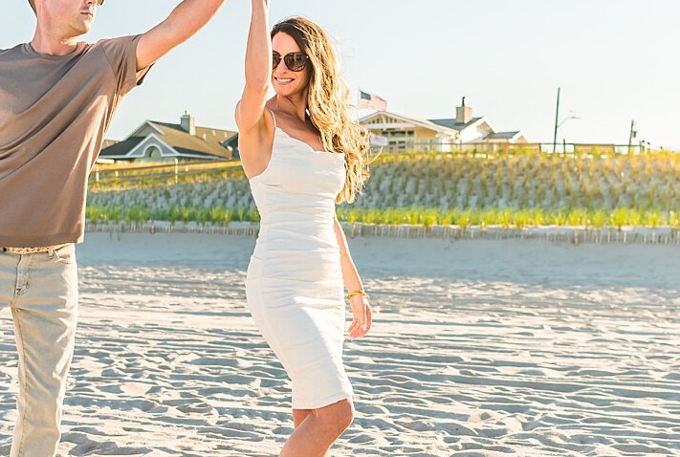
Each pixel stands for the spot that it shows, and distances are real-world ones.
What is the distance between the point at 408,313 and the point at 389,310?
0.33m

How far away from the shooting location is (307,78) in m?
3.36

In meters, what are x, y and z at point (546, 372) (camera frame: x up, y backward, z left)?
(-0.97, -7.34, -1.40)

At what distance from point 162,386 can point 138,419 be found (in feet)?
3.09

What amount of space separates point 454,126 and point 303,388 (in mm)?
57740

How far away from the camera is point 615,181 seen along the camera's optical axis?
25670 mm

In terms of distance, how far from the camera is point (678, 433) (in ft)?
17.9

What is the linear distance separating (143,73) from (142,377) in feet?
12.7

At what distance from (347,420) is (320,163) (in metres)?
0.80

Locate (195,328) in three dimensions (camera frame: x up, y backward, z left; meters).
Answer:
(-0.89, -9.53, 1.29)

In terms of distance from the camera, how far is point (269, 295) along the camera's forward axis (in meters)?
3.26

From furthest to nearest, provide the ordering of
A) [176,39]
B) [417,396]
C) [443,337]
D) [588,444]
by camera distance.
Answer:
[443,337] → [417,396] → [588,444] → [176,39]

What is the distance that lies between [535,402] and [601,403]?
0.37 meters

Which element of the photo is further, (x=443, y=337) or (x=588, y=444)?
(x=443, y=337)

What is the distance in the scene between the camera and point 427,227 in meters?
17.3

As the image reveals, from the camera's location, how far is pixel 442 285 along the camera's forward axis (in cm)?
1409

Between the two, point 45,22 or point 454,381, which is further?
point 454,381

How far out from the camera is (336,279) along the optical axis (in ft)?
11.1

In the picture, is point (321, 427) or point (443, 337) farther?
point (443, 337)

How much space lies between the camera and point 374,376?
279 inches

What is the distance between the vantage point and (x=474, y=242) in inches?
661

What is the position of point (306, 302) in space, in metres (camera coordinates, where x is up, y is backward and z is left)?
(-0.22, -3.27, 0.10)

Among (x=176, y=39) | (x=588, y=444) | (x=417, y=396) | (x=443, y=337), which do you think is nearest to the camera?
(x=176, y=39)
